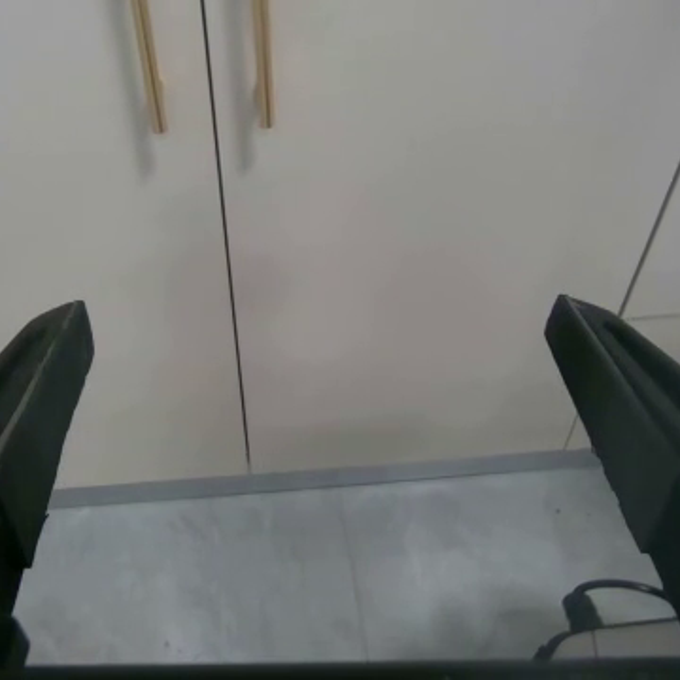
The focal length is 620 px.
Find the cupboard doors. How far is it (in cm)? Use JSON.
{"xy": [433, 225], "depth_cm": 56.9}
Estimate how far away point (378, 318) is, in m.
0.635
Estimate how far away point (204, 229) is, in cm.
54.9
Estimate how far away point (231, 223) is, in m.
0.548
